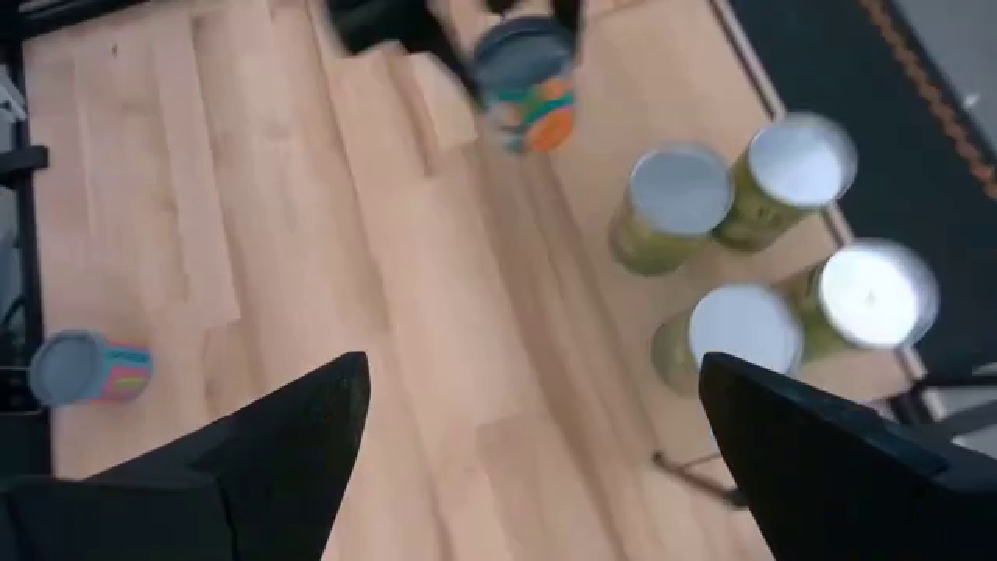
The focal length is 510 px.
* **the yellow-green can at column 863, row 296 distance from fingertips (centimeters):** 30.0
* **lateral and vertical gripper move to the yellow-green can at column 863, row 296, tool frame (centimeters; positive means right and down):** 21.8, 6.1
